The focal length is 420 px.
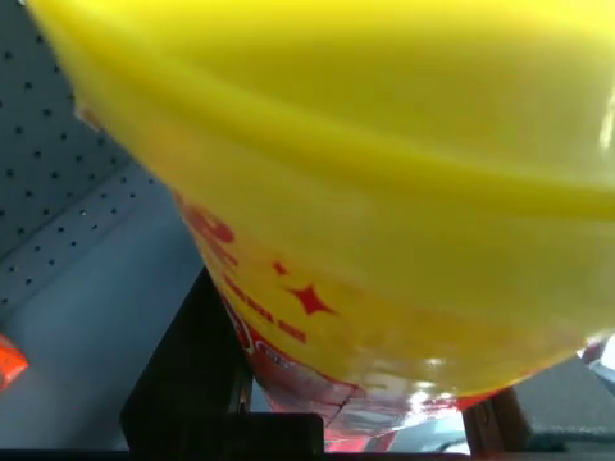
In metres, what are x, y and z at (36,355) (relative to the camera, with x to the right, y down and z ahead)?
(-0.235, 0.108, 0.361)

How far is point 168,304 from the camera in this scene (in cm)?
38.1

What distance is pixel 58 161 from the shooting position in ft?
1.190

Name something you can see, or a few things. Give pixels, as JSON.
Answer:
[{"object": "yellow lid", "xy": [415, 154]}]

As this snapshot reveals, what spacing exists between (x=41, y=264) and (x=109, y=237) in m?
0.064

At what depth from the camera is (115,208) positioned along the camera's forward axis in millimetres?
434

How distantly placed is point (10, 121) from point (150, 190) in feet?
0.510

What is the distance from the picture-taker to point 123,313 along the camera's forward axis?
0.380 meters

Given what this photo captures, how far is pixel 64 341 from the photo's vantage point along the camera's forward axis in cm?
36.7

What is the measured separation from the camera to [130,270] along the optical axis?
404mm

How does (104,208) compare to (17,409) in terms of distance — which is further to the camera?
(104,208)

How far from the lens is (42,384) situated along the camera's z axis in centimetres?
34.5

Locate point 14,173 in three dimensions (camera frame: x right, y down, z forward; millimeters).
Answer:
(-237, -46, 338)

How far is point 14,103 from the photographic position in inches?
12.33
